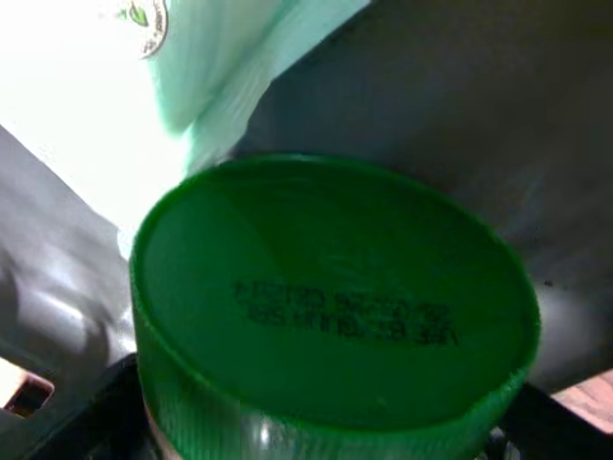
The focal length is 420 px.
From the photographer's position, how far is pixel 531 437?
6.7 centimetres

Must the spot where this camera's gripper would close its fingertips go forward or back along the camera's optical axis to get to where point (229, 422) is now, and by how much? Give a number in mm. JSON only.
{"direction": "back", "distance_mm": 40}

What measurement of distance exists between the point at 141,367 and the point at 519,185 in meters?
0.090

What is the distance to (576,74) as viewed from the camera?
8.3 cm

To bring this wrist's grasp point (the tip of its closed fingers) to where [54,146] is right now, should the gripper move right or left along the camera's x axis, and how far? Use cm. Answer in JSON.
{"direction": "left", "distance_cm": 6.6}

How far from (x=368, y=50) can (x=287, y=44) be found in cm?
1.8

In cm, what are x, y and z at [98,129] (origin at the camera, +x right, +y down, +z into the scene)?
(-5.2, -2.5, 10.3)

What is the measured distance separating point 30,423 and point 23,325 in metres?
0.097

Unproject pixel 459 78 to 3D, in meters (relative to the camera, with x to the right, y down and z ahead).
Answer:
(0.032, -0.032, 0.087)

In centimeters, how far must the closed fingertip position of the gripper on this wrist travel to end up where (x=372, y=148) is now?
5.6

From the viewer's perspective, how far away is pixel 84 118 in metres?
0.102

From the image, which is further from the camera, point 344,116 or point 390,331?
point 344,116

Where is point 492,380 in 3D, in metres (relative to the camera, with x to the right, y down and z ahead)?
(0.027, 0.022, 0.060)

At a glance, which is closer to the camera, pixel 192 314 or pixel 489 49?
pixel 192 314

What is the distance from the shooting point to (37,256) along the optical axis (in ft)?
0.444

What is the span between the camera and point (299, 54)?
8.1 cm

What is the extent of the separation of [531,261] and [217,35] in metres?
0.095

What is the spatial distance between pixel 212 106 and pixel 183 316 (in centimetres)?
4.9

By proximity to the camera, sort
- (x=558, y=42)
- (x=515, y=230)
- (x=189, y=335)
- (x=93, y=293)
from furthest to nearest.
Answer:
(x=93, y=293)
(x=515, y=230)
(x=558, y=42)
(x=189, y=335)

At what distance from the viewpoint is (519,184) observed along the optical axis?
0.323 feet

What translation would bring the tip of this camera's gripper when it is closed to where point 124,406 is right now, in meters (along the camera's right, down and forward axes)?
(-0.035, 0.001, -0.014)

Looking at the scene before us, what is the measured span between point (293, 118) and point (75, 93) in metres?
0.053

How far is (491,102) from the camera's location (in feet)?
0.291

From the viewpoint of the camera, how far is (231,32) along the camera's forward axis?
79 millimetres

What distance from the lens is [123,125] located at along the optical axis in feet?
0.331

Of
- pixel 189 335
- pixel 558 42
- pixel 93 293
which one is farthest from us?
pixel 93 293

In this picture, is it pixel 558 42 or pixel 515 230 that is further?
pixel 515 230
